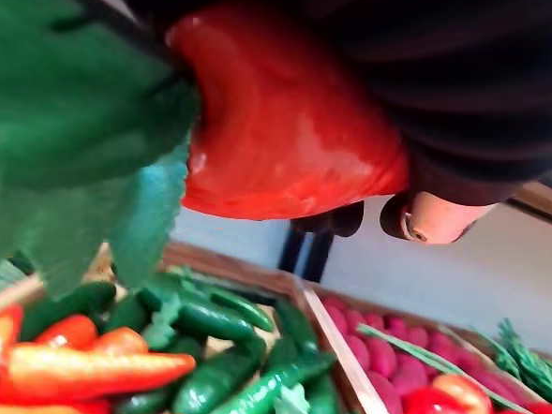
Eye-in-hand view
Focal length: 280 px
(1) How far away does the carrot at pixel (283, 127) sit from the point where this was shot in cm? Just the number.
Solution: 7.4
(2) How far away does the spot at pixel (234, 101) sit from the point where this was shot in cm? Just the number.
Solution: 7.0
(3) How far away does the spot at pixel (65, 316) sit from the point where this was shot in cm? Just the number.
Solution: 24.3
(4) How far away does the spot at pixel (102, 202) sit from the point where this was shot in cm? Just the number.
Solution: 7.3
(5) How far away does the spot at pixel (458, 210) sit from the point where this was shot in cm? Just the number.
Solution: 9.0
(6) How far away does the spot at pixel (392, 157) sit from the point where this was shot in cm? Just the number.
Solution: 8.4
